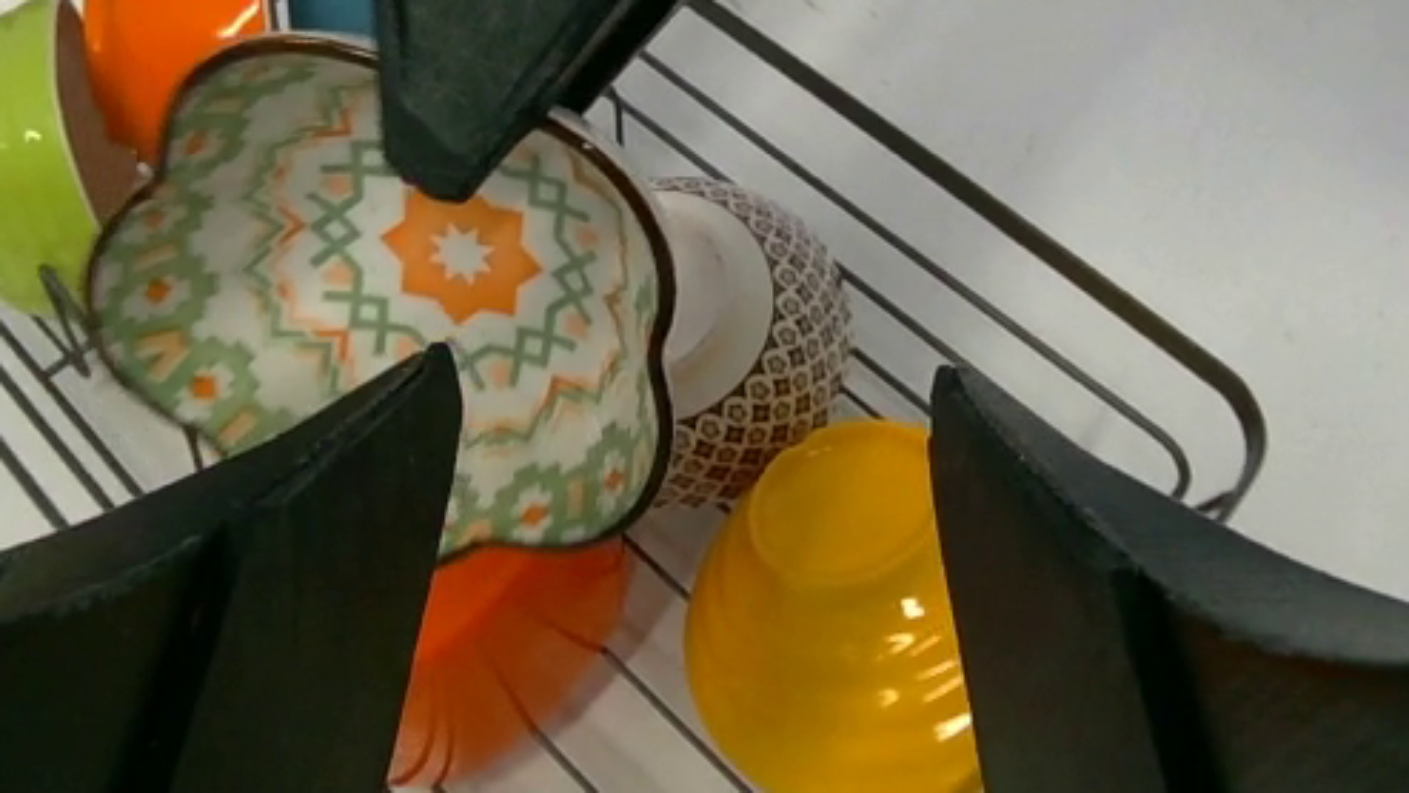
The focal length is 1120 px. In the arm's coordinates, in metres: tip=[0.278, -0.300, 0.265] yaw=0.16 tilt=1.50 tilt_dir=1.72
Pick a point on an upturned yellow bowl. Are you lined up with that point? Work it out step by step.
Upturned yellow bowl: at (842, 623)
Where the gripper would land if lowered straight down: (686, 760)
Offset right in the image ≈ 0.039 m
Offset up in the image ≈ 0.014 m
Image right, in the arm's axes = (cos(yaw), sin(yaw)) = (cos(0.16), sin(0.16)) = (0.987, 0.159)
Image up, in the arm's axes = (-sin(yaw), cos(yaw)) = (-0.159, 0.987)
Move = offset right · image right + offset up · image up = 0.039 · (0.987, 0.159) + 0.014 · (-0.159, 0.987) = (0.036, 0.020) m
Goal = tip + move = (0.278, -0.300) + (0.036, 0.020) = (0.314, -0.280) m
Distance to move = √(0.036² + 0.020²) = 0.041 m
Lined up (within 0.02 m)? 0.041 ≥ 0.02, so no
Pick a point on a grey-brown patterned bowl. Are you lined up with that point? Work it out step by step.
Grey-brown patterned bowl: at (788, 326)
Where the gripper would land if lowered straight down: (686, 760)
Offset right in the image ≈ 0.028 m
Offset up in the image ≈ 0.109 m
Image right, in the arm's axes = (cos(yaw), sin(yaw)) = (cos(0.16), sin(0.16)) = (0.987, 0.159)
Image up, in the arm's axes = (-sin(yaw), cos(yaw)) = (-0.159, 0.987)
Move = offset right · image right + offset up · image up = 0.028 · (0.987, 0.159) + 0.109 · (-0.159, 0.987) = (0.010, 0.112) m
Goal = tip + move = (0.278, -0.300) + (0.010, 0.112) = (0.288, -0.188) m
Distance to move = √(0.010² + 0.112²) = 0.112 m
Lined up (within 0.02 m)? 0.112 ≥ 0.02, so no
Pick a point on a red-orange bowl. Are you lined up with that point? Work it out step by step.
Red-orange bowl: at (503, 631)
Where the gripper would land if lowered straight down: (686, 760)
Offset right in the image ≈ -0.047 m
Offset up in the image ≈ 0.014 m
Image right, in the arm's axes = (cos(yaw), sin(yaw)) = (cos(0.16), sin(0.16)) = (0.987, 0.159)
Image up, in the arm's axes = (-sin(yaw), cos(yaw)) = (-0.159, 0.987)
Move = offset right · image right + offset up · image up = -0.047 · (0.987, 0.159) + 0.014 · (-0.159, 0.987) = (-0.049, 0.006) m
Goal = tip + move = (0.278, -0.300) + (-0.049, 0.006) = (0.229, -0.294) m
Distance to move = √((-0.049)² + 0.006²) = 0.049 m
Lined up (within 0.02 m)? 0.049 ≥ 0.02, so no
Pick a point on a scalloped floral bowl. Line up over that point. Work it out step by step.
Scalloped floral bowl: at (386, 306)
Where the gripper would land if lowered straight down: (686, 760)
Offset right in the image ≈ -0.050 m
Offset up in the image ≈ 0.026 m
Image right, in the arm's axes = (cos(yaw), sin(yaw)) = (cos(0.16), sin(0.16)) = (0.987, 0.159)
Image up, in the arm's axes = (-sin(yaw), cos(yaw)) = (-0.159, 0.987)
Move = offset right · image right + offset up · image up = -0.050 · (0.987, 0.159) + 0.026 · (-0.159, 0.987) = (-0.053, 0.018) m
Goal = tip + move = (0.278, -0.300) + (-0.053, 0.018) = (0.225, -0.282) m
Distance to move = √((-0.053)² + 0.018²) = 0.056 m
Lined up to begin with (within 0.02 m)? 0.056 ≥ 0.02, so no
